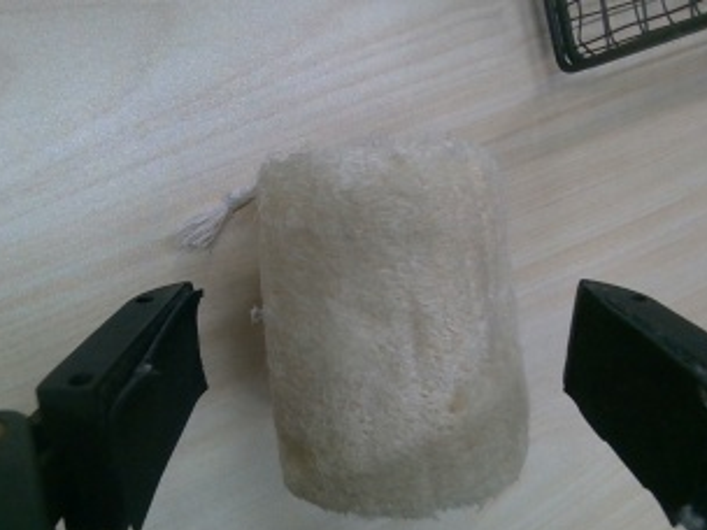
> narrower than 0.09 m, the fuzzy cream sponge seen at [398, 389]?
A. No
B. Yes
B.
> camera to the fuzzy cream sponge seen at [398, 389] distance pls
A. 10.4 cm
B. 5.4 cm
A.
